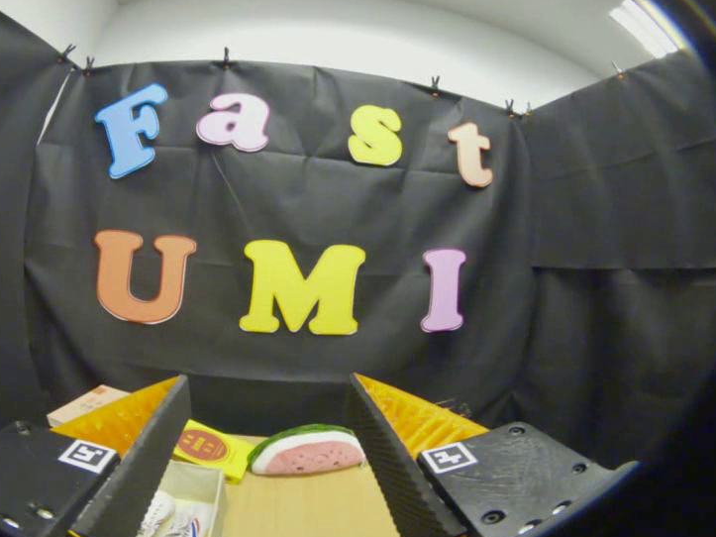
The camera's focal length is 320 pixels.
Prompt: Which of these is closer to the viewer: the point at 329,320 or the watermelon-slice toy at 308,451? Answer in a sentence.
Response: Out of the point at 329,320 and the watermelon-slice toy at 308,451, closest to the camera is the watermelon-slice toy at 308,451.

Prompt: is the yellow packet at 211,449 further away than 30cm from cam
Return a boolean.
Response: true

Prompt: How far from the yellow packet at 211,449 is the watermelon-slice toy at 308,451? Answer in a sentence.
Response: The watermelon-slice toy at 308,451 and the yellow packet at 211,449 are 22.1cm apart.

